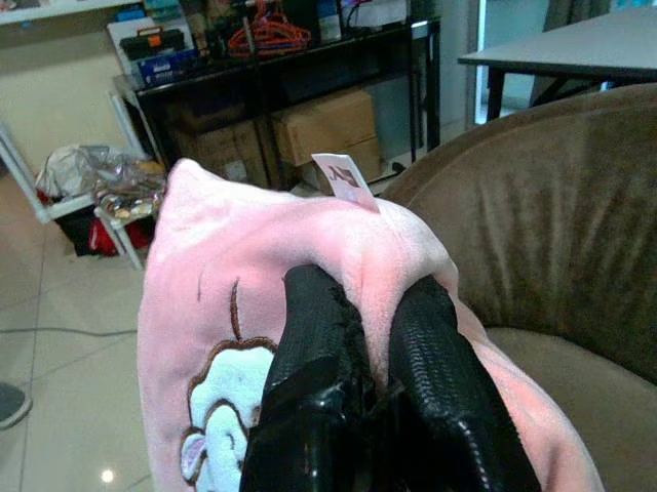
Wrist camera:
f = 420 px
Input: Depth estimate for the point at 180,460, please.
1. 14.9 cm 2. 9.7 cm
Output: 1
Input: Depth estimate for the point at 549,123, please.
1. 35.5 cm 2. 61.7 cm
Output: 2
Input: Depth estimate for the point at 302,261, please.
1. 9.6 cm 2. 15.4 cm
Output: 1
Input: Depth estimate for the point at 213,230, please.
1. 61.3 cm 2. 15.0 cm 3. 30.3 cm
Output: 2
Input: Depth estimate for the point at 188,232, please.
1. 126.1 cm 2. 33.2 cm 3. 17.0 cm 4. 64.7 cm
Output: 3
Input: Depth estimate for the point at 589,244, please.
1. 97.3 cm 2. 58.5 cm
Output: 2
